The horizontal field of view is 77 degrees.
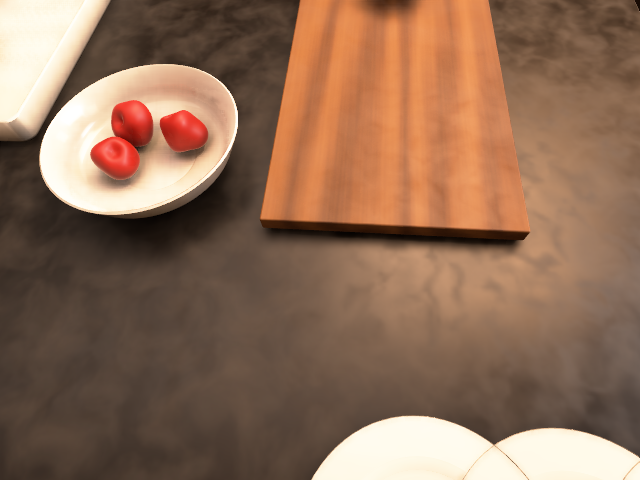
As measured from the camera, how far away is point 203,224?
0.408 m

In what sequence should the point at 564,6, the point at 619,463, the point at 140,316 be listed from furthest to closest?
the point at 564,6
the point at 140,316
the point at 619,463

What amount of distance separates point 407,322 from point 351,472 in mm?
125

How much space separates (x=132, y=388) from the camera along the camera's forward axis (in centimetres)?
33.5

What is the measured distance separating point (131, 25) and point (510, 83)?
1.707 feet

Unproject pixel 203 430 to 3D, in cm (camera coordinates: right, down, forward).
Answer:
(-9.2, 15.0, 31.7)

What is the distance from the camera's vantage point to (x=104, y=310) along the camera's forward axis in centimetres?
36.9

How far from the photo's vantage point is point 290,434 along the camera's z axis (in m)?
0.312

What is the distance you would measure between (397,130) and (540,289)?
20.9 cm

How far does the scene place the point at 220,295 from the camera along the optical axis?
370 mm

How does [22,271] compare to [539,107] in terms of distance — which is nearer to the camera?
[22,271]

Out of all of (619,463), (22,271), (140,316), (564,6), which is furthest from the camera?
(564,6)

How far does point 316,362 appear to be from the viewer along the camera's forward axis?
1.104 feet

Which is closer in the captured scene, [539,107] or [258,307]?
[258,307]

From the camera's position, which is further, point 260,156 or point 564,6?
point 564,6

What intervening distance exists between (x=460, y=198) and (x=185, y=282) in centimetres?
27.3

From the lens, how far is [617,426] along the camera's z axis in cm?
30.2

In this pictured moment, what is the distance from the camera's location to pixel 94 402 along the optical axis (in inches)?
13.04

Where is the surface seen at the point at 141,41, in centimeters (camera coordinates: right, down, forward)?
(-24.7, -27.5, 55.5)

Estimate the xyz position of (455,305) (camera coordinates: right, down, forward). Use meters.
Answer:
(0.119, 0.058, 0.353)

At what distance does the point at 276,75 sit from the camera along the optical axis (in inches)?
19.97

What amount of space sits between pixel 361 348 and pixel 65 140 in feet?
1.227

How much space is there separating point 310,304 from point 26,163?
0.373 meters
